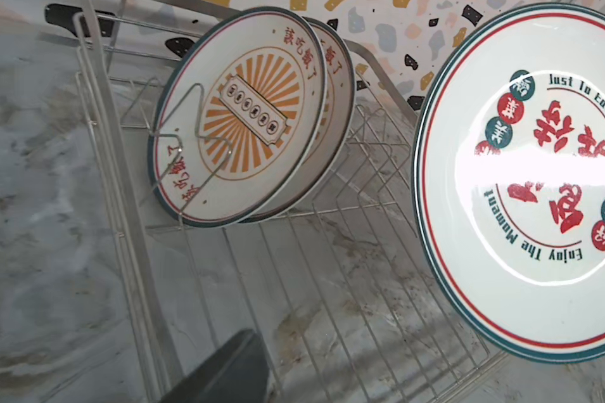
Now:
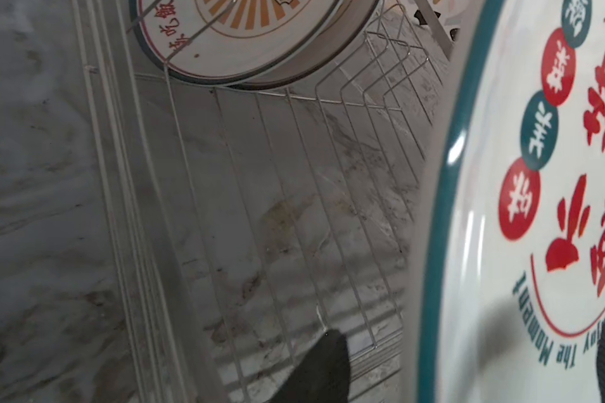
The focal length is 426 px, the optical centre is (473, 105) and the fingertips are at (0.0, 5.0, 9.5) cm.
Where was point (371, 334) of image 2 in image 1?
out of view
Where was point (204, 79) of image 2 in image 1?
[212, 222]
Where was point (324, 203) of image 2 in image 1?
[328, 308]
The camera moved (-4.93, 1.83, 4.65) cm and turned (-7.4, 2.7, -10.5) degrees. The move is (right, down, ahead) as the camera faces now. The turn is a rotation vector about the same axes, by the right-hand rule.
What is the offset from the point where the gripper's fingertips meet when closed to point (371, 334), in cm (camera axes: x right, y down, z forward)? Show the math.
In image 1: out of view, so can't triangulate
Depth ≈ 29.9 cm
Right of the camera ≈ -7.1 cm
Down from the camera ≈ 15.0 cm
Offset = (right, down, depth) − fingertips = (-7.1, 15.0, 29.9) − (0.0, 5.0, 9.5) = (-7.1, 10.0, 20.4) cm
Between the fingers? no
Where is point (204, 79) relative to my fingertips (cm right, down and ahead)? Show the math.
In image 1: (212, 222)
Lens distortion: small, but non-square pixels can throw off triangulation
Depth ≈ 25.7 cm
Right of the camera = (x − centre x) × depth ÷ focal length = (204 − 473) × 25.7 ÷ 426 = -16.2 cm
Down from the camera = (y − centre y) × depth ÷ focal length = (79 − 105) × 25.7 ÷ 426 = -1.6 cm
Offset = (right, down, depth) − fingertips = (-16.2, -1.6, 25.7) − (0.0, 5.0, 9.5) = (-16.2, -6.6, 16.2) cm
Between the fingers? no
